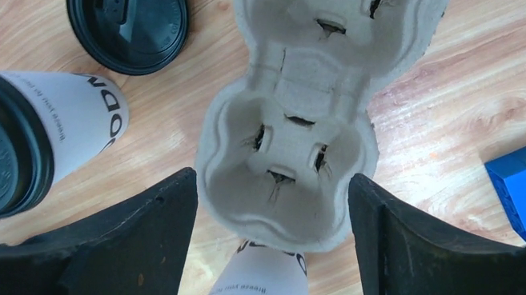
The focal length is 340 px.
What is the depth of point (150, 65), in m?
0.26
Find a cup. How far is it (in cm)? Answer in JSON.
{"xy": [35, 120], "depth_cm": 18.6}
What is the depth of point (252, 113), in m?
0.23
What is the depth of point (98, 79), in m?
0.27
